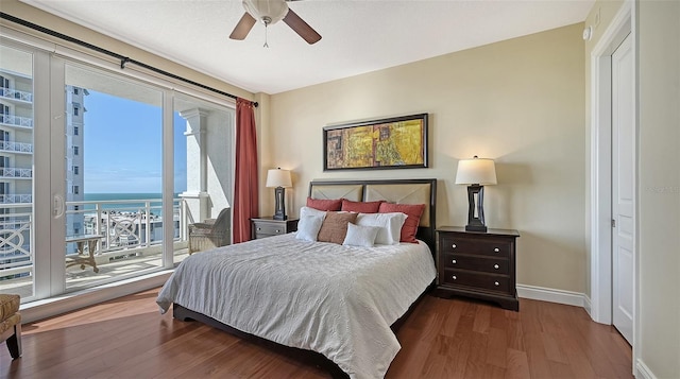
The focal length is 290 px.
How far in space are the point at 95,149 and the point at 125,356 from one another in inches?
92.6

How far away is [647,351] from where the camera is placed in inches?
63.3

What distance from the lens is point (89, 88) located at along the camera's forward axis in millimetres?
3166

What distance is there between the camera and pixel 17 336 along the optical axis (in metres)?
1.96

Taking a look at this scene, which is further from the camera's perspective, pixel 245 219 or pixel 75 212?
pixel 245 219

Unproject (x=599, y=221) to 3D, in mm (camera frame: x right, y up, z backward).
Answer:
(2208, -271, -2447)

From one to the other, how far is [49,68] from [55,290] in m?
2.09

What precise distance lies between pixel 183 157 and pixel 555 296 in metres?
4.70

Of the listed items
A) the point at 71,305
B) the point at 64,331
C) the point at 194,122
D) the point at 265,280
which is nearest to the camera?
the point at 265,280

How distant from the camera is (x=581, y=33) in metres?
2.81

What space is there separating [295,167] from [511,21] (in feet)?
10.7

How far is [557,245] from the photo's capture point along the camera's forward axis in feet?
9.57

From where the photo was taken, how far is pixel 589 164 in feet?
8.73

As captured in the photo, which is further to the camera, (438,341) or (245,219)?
(245,219)

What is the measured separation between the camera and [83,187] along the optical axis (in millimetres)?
3113

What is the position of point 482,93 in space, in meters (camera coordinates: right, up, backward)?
(1.62, 1.08, -3.26)

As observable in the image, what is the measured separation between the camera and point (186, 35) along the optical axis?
3014 millimetres

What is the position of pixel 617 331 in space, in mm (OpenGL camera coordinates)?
(2207, -1131, -2287)

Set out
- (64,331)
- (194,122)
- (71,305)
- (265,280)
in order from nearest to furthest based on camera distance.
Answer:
(265,280) → (64,331) → (71,305) → (194,122)

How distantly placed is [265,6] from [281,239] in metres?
2.20

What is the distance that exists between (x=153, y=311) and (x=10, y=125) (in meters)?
2.08

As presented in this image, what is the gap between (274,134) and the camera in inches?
192

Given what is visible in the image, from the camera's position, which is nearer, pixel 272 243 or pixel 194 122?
pixel 272 243
